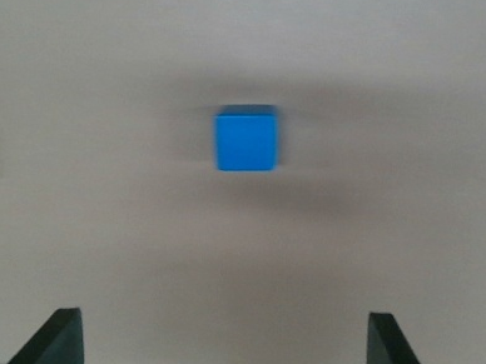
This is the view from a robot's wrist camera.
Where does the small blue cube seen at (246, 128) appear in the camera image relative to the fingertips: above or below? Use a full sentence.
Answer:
The small blue cube seen at (246, 128) appears above the fingertips in the camera image.
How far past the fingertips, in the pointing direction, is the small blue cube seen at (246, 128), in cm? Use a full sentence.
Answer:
Along the tool axis, the small blue cube seen at (246, 128) sits beyond the tool tip by 25.1 cm.
